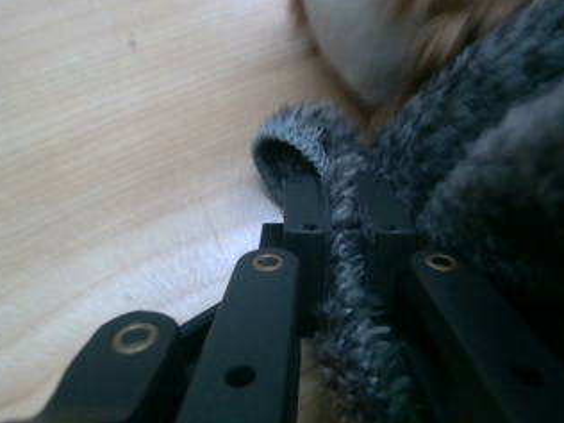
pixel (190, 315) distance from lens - 4.2 in
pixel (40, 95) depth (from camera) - 5.3 in
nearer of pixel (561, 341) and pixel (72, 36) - pixel (561, 341)
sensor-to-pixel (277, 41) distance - 5.5 in
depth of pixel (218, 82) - 5.3 in
